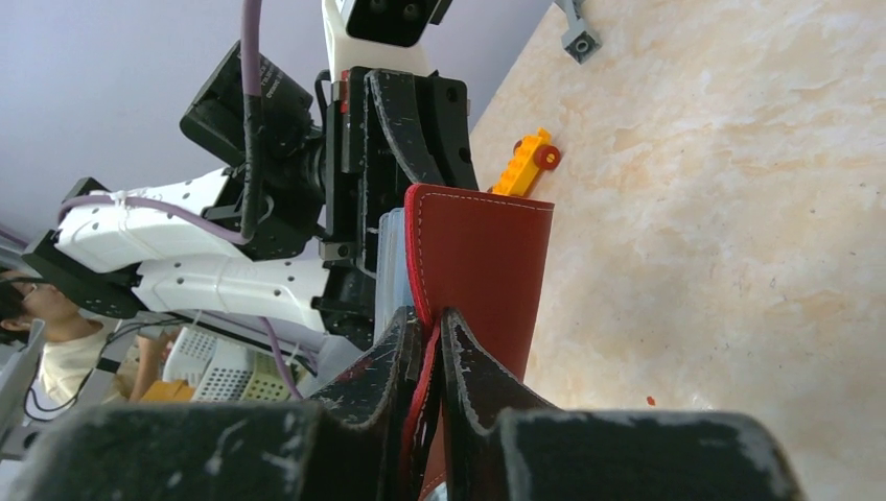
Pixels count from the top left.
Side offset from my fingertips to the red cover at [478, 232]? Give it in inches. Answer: Right by 0.6 inches.
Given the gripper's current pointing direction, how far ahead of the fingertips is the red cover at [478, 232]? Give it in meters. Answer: 0.018 meters.
